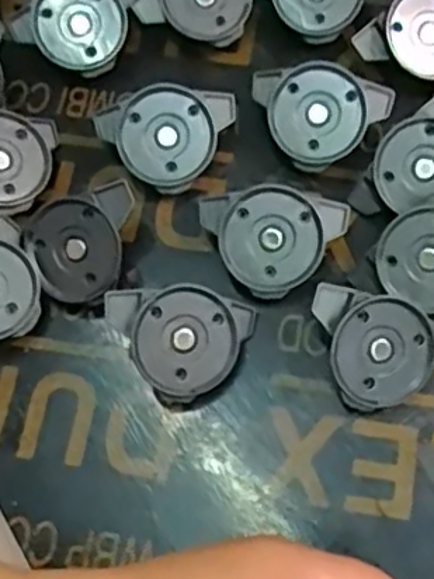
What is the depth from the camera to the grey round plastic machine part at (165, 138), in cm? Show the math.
Edges: (93, 119), (236, 119)
Actual size across the view: about 6.3 cm
Size in pixels = 236 - 93 = 143 px
Focal length: about 780 px
Distance from the camera = focal length * actual size / size in pixels = 780 * 6.3 / 143 = 34.4 cm
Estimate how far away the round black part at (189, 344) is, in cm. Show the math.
Edges: (105, 317), (256, 317)
Actual size across the view: about 6.0 cm
Size in pixels = 256 - 105 = 151 px
Distance from the camera = focal length * actual size / size in pixels = 780 * 6.0 / 151 = 31.0 cm
